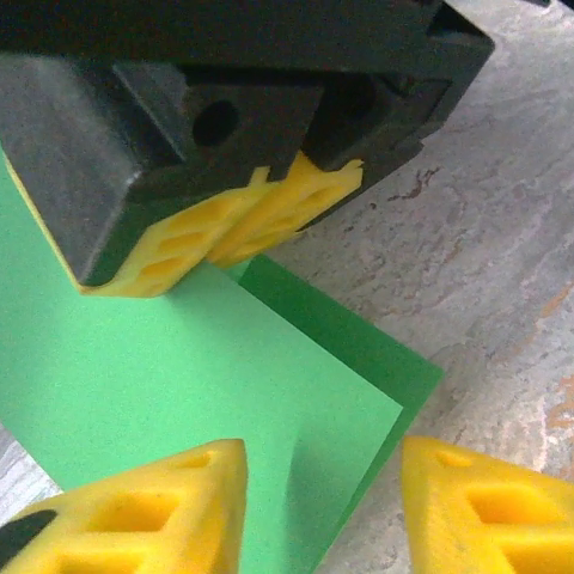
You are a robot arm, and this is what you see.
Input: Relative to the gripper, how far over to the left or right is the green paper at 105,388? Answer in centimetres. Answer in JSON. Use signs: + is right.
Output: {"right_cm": -5.9}
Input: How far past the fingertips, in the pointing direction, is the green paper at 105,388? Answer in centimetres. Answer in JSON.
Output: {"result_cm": 3.4}
